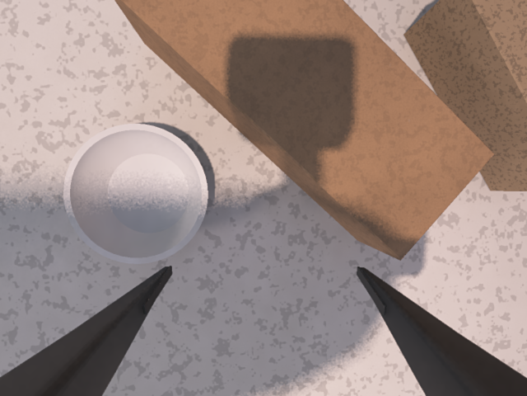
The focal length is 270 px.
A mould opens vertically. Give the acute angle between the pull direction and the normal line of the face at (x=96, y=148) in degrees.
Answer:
72
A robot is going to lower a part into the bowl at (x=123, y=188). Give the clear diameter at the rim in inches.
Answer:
2.9
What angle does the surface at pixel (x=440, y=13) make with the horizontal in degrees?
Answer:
90
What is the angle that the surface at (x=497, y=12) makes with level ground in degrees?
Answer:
0
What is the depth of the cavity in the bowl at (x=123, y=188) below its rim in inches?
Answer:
0.8
